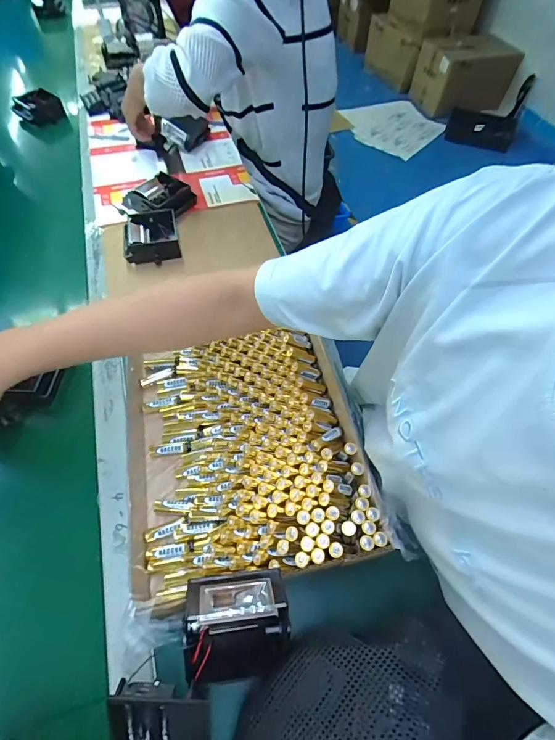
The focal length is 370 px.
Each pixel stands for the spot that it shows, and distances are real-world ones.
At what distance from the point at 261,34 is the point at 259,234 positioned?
307mm

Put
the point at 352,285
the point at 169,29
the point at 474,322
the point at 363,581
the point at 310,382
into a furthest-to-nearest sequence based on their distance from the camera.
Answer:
the point at 169,29 > the point at 310,382 > the point at 363,581 > the point at 352,285 > the point at 474,322

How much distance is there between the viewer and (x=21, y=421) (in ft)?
1.626

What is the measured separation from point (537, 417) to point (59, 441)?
56.2 centimetres

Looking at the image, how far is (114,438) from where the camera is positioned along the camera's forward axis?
18.69 inches

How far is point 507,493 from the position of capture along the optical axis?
9.08 inches

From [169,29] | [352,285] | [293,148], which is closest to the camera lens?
[352,285]

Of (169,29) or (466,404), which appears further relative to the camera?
(169,29)

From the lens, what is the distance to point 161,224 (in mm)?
670

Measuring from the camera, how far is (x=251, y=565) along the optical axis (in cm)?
37.1

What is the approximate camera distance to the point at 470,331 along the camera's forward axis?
247 millimetres

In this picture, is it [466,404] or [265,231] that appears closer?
[466,404]

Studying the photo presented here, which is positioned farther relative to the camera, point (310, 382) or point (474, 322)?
point (310, 382)

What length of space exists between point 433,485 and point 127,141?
0.959 metres

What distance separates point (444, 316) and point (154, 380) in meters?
0.380

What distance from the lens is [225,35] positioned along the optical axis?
570 millimetres

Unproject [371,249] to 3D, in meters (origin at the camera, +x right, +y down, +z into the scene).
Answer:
(0.081, -0.104, 0.321)

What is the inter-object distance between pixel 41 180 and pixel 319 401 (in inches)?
37.24

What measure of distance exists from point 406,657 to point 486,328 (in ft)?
0.900

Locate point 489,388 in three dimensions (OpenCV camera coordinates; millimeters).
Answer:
(136, 12, 239)

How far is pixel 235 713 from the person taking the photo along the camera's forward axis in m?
0.334

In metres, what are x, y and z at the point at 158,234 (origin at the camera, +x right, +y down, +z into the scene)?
(-0.215, -0.247, 0.674)

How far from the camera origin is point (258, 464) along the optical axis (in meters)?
0.427
